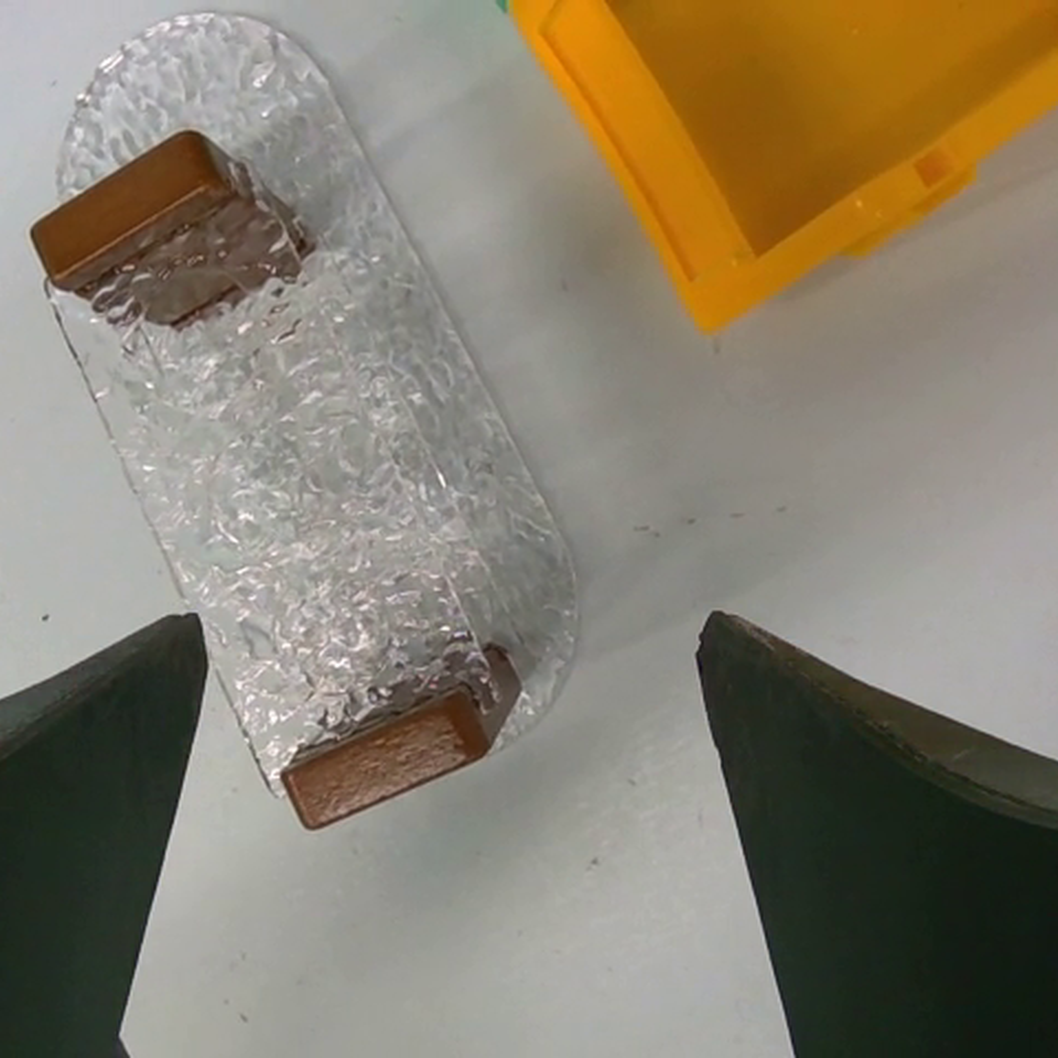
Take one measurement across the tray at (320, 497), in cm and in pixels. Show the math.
Physical size ≈ 14.2 cm
Opposite edges: (126, 478), (455, 328)
Size in the image = √((455 - 126)² + (478 - 328)²) = 362 px
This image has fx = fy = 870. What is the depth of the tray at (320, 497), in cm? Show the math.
Depth = focal length · physical size / size in the image = 870 · 14.2 / 362 = 34.1 cm
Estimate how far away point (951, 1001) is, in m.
0.076
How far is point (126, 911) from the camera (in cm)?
11.5
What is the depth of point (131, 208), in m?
0.241
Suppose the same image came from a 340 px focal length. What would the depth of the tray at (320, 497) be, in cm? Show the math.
Depth = focal length · physical size / size in the image = 340 · 14.2 / 362 = 13.3 cm
